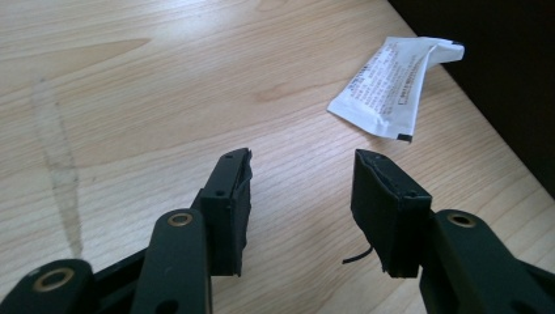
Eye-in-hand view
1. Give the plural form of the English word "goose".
Geese
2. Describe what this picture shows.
A black two-fingered gripper is open above a light wood-grain surface, with a small white printed packet lying beyond its right finger.
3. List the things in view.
Two black gripper fingers, a white packet with printing on it, and a wood-grain surface with a strip of clear tape or a similar mark.
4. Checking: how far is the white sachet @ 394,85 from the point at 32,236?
17.4cm.
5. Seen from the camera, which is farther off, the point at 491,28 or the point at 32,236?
The point at 491,28.
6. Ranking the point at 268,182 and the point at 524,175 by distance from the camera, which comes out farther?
The point at 524,175.
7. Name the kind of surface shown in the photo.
A light wood-grain surface
